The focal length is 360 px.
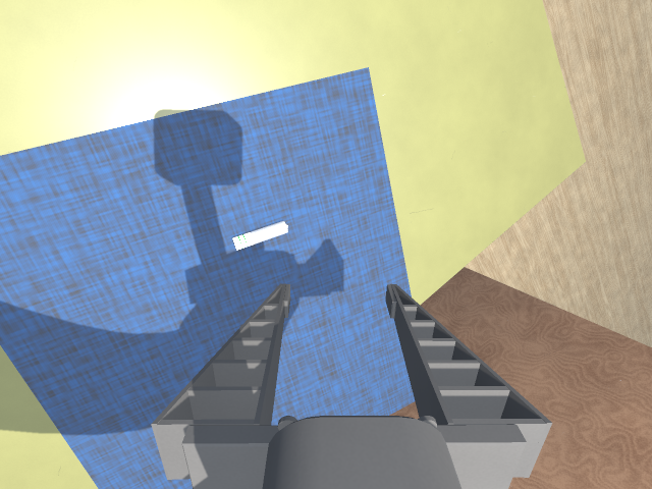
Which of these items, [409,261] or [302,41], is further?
[409,261]

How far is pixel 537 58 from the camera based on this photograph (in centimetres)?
35.0

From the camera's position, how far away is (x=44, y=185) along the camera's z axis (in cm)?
23.4

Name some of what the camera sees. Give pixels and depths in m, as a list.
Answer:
- battery (260, 235): 0.282 m

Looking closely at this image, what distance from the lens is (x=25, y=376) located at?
258 mm

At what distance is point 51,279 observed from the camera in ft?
0.815

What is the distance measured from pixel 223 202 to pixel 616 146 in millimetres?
2159

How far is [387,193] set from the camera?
1.067ft

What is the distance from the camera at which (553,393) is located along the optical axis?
562 millimetres

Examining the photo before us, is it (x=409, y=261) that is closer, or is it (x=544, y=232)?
(x=409, y=261)

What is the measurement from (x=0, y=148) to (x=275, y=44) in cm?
19.3

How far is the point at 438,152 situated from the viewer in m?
0.336

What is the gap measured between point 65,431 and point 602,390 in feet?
2.191

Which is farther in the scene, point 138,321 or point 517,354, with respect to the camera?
point 517,354

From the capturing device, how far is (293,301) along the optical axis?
31.9cm

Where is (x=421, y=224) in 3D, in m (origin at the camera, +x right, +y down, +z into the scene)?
(0.094, -0.020, 0.350)

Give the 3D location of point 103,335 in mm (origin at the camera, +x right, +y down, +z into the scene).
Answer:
(-169, 69, 269)

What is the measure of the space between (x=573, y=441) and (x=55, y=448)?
0.614m
